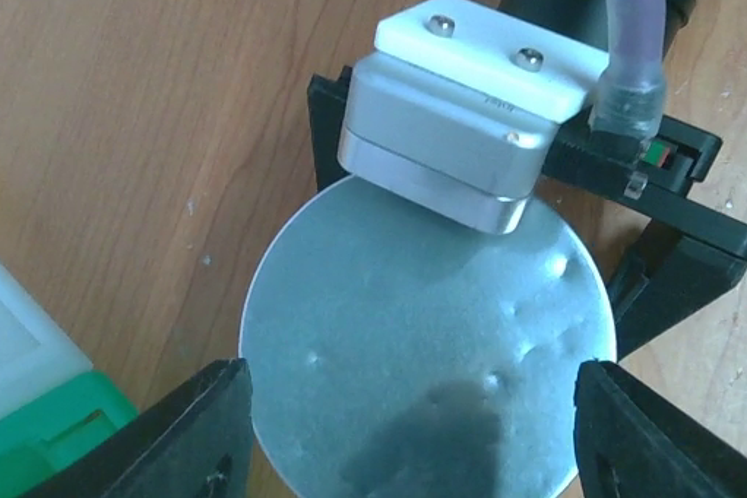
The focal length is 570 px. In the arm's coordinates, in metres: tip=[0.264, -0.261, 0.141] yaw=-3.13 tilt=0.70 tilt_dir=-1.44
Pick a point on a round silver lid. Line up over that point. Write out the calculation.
Round silver lid: at (414, 342)
Where the gripper would land: (425, 387)
Offset right in the image ≈ -0.003 m
Offset up in the image ≈ 0.009 m
Image right, in the arm's axes = (cos(yaw), sin(yaw)) = (cos(-3.13), sin(-3.13)) = (-1.000, -0.012)
Image up, in the arm's axes = (-sin(yaw), cos(yaw)) = (0.012, -1.000)
Move = offset right × image right + offset up × image up = -0.003 × (-1.000, -0.012) + 0.009 × (0.012, -1.000) = (0.003, -0.009) m
New position = tip + move = (0.264, -0.261) + (0.003, -0.009) = (0.267, -0.270) m
Distance to move = √(0.003² + (-0.009)²) = 0.009 m
Lined up already (within 0.02 m)? 0.009 < 0.02, so yes
